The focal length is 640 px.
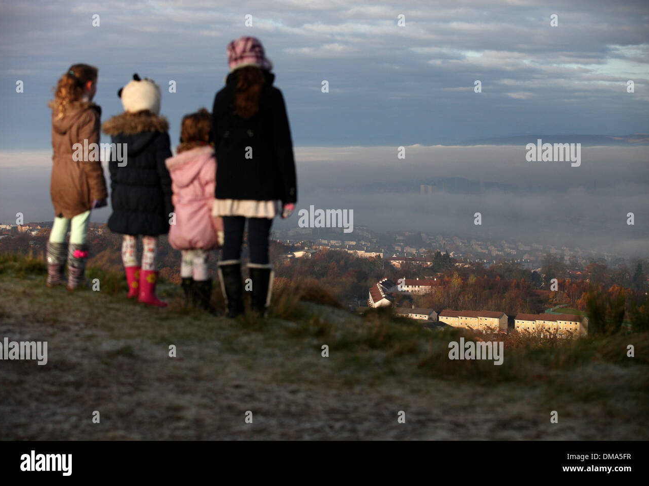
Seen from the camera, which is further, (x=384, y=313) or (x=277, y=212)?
(x=384, y=313)

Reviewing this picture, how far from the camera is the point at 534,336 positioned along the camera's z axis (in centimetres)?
878

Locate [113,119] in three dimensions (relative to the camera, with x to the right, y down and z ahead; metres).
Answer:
(-2.10, -1.23, 6.32)

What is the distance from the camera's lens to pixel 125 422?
3.59m

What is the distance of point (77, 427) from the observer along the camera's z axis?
348 centimetres

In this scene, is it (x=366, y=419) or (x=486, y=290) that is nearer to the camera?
(x=366, y=419)

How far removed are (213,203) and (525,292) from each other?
59.4 meters

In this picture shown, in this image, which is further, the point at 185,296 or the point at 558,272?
the point at 558,272

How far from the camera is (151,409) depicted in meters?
3.79

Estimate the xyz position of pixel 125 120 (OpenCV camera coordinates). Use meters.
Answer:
(-1.94, -1.20, 6.23)

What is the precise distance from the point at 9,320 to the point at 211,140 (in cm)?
247

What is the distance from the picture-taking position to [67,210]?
6.57 m

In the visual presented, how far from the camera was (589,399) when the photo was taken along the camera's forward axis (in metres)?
4.07

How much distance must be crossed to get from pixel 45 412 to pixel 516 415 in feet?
9.11

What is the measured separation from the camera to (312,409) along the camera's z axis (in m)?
3.86

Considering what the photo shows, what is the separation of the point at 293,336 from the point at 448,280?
58911 millimetres

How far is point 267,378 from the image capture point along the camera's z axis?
4477 millimetres

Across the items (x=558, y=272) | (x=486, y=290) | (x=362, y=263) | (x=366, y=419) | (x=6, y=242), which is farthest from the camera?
(x=558, y=272)

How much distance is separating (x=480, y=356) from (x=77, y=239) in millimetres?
4279

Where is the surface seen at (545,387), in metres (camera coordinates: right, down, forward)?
(1.53, 1.00, 4.39)

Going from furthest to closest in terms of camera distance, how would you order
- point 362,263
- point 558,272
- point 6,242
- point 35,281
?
point 558,272 → point 362,263 → point 6,242 → point 35,281

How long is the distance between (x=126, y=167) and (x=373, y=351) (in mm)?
2989

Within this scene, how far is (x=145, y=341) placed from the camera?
5276 millimetres
